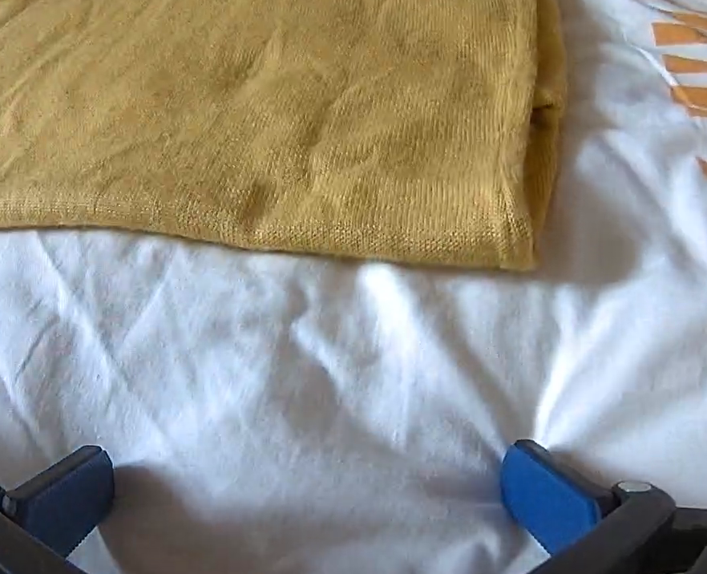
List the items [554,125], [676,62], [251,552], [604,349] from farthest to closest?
[676,62]
[554,125]
[604,349]
[251,552]

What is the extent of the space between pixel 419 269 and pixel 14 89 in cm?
21.4

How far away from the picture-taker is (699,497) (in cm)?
11.5

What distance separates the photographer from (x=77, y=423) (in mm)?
135

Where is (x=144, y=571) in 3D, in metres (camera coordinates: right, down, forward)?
(-0.043, 0.060, 0.111)

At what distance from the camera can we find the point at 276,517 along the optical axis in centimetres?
11.8

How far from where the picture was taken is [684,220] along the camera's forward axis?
17.6cm

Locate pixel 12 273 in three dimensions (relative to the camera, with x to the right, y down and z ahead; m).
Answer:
(-0.108, -0.005, 0.168)

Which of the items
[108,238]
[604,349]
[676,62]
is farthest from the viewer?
[676,62]

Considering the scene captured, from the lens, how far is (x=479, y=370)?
14.3 cm

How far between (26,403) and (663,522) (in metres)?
0.15

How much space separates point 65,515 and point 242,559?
38mm

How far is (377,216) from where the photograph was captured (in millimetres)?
170

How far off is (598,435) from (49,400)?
13.6 centimetres

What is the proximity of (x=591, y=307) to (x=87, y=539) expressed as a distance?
5.44 inches

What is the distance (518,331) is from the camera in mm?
150

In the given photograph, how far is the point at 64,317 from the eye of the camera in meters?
0.16

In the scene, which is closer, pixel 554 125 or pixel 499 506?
pixel 499 506

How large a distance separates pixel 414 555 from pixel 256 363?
0.199 feet

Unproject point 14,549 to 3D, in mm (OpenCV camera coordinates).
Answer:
(-43, 34, 63)

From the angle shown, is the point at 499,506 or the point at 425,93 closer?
the point at 499,506

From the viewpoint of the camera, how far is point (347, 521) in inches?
4.63

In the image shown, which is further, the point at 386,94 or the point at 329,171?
the point at 386,94
